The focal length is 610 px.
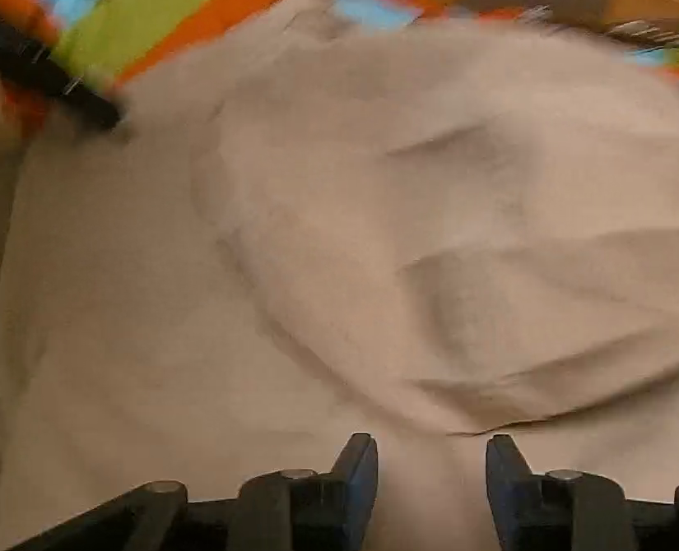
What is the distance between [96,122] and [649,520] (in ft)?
1.128

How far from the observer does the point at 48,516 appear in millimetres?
174

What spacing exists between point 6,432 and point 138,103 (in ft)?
0.815

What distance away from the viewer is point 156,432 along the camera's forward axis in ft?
0.689

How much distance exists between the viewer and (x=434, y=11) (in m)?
0.530

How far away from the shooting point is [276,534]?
74mm

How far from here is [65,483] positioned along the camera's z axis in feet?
0.614

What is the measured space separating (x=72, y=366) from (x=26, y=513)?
2.88 inches

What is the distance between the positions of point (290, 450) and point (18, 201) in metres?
0.225

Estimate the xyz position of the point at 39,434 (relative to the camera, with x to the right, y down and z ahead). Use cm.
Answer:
(-11.4, 5.7, 20.4)

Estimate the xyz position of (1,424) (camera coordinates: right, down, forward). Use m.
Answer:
(-0.133, 0.055, 0.206)

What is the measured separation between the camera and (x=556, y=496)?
0.087 meters

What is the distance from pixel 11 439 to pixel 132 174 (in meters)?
0.174

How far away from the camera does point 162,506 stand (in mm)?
84

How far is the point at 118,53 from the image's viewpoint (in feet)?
1.571

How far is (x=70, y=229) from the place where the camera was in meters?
0.298

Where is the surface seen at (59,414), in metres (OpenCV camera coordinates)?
(-0.109, 0.051, 0.214)

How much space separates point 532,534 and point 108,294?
228 mm
